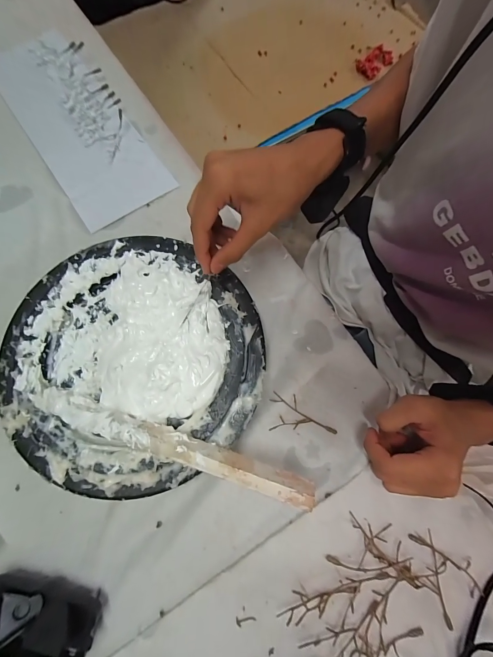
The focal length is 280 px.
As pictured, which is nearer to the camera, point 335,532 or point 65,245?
point 335,532

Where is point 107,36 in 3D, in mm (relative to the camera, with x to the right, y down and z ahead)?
(-374, -785, 740)

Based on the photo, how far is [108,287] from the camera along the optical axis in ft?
1.07

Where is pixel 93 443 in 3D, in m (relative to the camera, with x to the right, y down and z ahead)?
(-0.150, 0.112, 0.272)

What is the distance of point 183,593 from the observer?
0.28 meters

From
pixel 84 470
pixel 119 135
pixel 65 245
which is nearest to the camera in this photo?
pixel 84 470

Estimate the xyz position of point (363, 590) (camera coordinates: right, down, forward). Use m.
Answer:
(0.115, 0.258, 0.283)

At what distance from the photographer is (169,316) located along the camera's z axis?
1.014 ft

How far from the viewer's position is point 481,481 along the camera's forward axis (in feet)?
1.73

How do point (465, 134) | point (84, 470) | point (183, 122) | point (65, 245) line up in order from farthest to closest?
point (183, 122), point (65, 245), point (84, 470), point (465, 134)

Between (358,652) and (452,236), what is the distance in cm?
39.3

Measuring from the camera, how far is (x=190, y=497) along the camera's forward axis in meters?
0.30

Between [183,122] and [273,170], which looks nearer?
[273,170]

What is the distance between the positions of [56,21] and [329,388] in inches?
32.83

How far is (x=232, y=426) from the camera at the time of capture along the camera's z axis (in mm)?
282

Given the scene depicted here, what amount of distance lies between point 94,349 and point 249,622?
309mm

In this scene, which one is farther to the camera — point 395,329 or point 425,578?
point 395,329

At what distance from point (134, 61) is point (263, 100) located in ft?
1.14

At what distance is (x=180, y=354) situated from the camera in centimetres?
29.1

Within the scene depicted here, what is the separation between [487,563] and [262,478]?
0.891ft

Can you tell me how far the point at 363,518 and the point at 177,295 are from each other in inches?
12.19

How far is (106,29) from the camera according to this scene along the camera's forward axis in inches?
29.87

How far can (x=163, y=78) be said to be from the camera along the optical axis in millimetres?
746
